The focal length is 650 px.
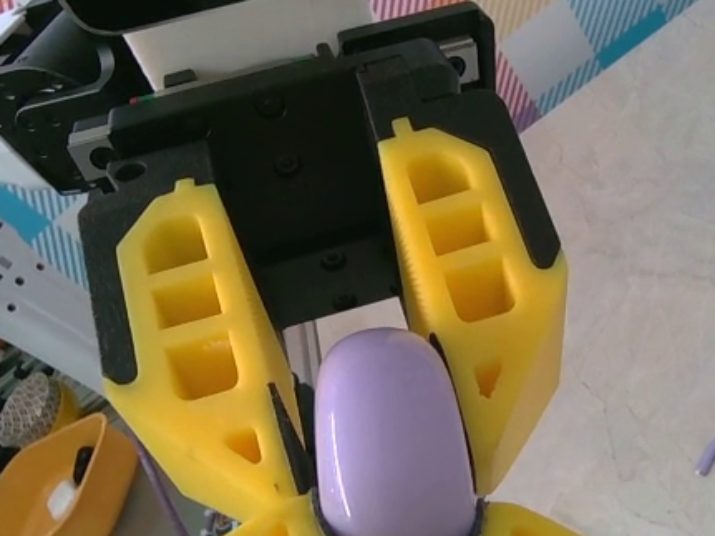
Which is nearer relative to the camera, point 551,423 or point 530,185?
point 530,185

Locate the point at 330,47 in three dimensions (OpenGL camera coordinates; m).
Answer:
(-0.006, 0.050, -0.151)

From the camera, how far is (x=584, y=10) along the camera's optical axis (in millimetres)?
728

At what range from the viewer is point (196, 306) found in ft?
0.36

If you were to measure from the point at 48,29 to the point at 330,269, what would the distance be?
0.17 m

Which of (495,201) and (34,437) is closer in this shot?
(495,201)

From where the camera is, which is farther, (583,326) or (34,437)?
(34,437)

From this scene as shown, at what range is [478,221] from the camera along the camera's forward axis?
11.3 centimetres

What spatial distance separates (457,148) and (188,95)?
5.6 cm

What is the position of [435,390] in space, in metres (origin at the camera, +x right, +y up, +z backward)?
(0.010, -0.016, -0.083)

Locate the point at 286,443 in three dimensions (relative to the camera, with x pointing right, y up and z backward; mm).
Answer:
(-11, -26, -98)

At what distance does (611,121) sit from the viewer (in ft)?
2.10

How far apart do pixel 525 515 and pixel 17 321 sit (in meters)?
0.48

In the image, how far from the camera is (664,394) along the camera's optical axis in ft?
1.39

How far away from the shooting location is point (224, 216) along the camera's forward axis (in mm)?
116

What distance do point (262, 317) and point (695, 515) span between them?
357mm

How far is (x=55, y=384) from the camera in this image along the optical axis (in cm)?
99.6

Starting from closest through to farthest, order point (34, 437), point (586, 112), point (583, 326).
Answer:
point (583, 326), point (586, 112), point (34, 437)

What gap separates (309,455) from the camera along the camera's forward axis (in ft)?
0.32

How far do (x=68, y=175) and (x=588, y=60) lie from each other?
661mm

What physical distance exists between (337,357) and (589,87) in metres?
0.69

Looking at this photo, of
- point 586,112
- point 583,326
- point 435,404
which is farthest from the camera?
point 586,112

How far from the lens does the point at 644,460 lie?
40.5 centimetres
